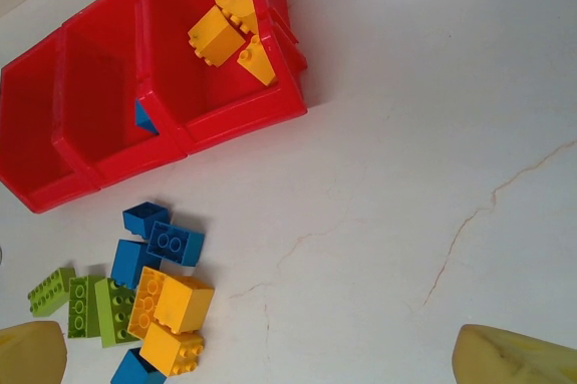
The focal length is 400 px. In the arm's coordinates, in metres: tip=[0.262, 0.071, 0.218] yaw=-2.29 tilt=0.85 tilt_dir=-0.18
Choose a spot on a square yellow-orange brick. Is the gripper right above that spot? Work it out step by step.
Square yellow-orange brick: pixel (186, 299)
Going straight down, the gripper lands at: (411, 312)
Gap right in the image ~ -0.172 m
Gap up in the image ~ 0.008 m
Image right, in the arm's axes = (cos(yaw), sin(yaw)) = (cos(-2.29), sin(-2.29)) = (-0.659, -0.752)
Image up, in the arm's axes = (-sin(yaw), cos(yaw)) = (0.752, -0.659)
Move = gap right * image right + gap up * image up = -0.172 * (-0.659, -0.752) + 0.008 * (0.752, -0.659) = (0.119, 0.124) m
Target = tip + move = (0.262, 0.071) + (0.119, 0.124) = (0.381, 0.195) m
Distance to move = sqrt(0.119**2 + 0.124**2) = 0.172 m
Lined up (within 0.02 m)? 0.172 >= 0.02, so no
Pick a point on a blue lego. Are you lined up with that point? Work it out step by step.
Blue lego: pixel (136, 381)
Going straight down, the gripper lands at: (411, 312)
Gap right in the image ~ -0.224 m
Gap up in the image ~ -0.063 m
Image right, in the arm's axes = (cos(yaw), sin(yaw)) = (cos(-2.29), sin(-2.29)) = (-0.659, -0.752)
Image up, in the arm's axes = (-sin(yaw), cos(yaw)) = (0.752, -0.659)
Move = gap right * image right + gap up * image up = -0.224 * (-0.659, -0.752) + (-0.063) * (0.752, -0.659) = (0.100, 0.210) m
Target = tip + move = (0.262, 0.071) + (0.100, 0.210) = (0.362, 0.281) m
Distance to move = sqrt(0.100**2 + 0.210**2) = 0.233 m
Lined up (within 0.02 m)? 0.233 >= 0.02, so no
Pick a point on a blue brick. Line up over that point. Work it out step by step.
Blue brick: pixel (131, 256)
Going straight down, the gripper lands at: (411, 312)
Gap right in the image ~ -0.239 m
Gap up in the image ~ 0.046 m
Image right, in the arm's axes = (cos(yaw), sin(yaw)) = (cos(-2.29), sin(-2.29)) = (-0.659, -0.752)
Image up, in the arm's axes = (-sin(yaw), cos(yaw)) = (0.752, -0.659)
Move = gap right * image right + gap up * image up = -0.239 * (-0.659, -0.752) + 0.046 * (0.752, -0.659) = (0.192, 0.149) m
Target = tip + move = (0.262, 0.071) + (0.192, 0.149) = (0.454, 0.220) m
Distance to move = sqrt(0.192**2 + 0.149**2) = 0.243 m
Lined up already (within 0.02 m)? 0.243 >= 0.02, so no
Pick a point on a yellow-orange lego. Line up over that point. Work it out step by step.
Yellow-orange lego: pixel (172, 352)
Going straight down, the gripper lands at: (411, 312)
Gap right in the image ~ -0.184 m
Gap up in the image ~ -0.035 m
Image right, in the arm's axes = (cos(yaw), sin(yaw)) = (cos(-2.29), sin(-2.29)) = (-0.659, -0.752)
Image up, in the arm's axes = (-sin(yaw), cos(yaw)) = (0.752, -0.659)
Move = gap right * image right + gap up * image up = -0.184 * (-0.659, -0.752) + (-0.035) * (0.752, -0.659) = (0.095, 0.161) m
Target = tip + move = (0.262, 0.071) + (0.095, 0.161) = (0.357, 0.232) m
Distance to move = sqrt(0.095**2 + 0.161**2) = 0.187 m
Lined up already (within 0.02 m)? 0.187 >= 0.02, so no
